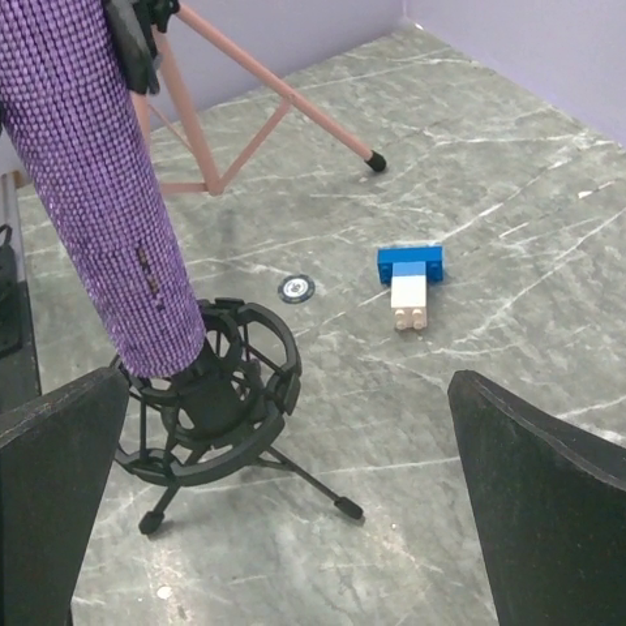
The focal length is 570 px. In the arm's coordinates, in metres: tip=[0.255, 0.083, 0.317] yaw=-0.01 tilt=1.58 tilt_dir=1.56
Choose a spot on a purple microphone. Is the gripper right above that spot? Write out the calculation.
Purple microphone: at (37, 42)
Where the gripper would land: below the picture
Gap right in the picture ≈ -0.057 m
Gap up in the picture ≈ 0.073 m
Picture right, in the arm's axes = (cos(yaw), sin(yaw)) = (cos(-0.01), sin(-0.01)) = (1.000, -0.010)
Picture up, in the arm's axes = (-sin(yaw), cos(yaw)) = (0.010, 1.000)
Move = gap right * picture right + gap up * picture up = -0.057 * (1.000, -0.010) + 0.073 * (0.010, 1.000) = (-0.056, 0.074) m
Target = tip + move = (0.255, 0.083) + (-0.056, 0.074) = (0.199, 0.157) m
Distance to move = sqrt((-0.056)^2 + 0.074^2) = 0.093 m
Lined up (within 0.02 m)? 0.093 >= 0.02, so no
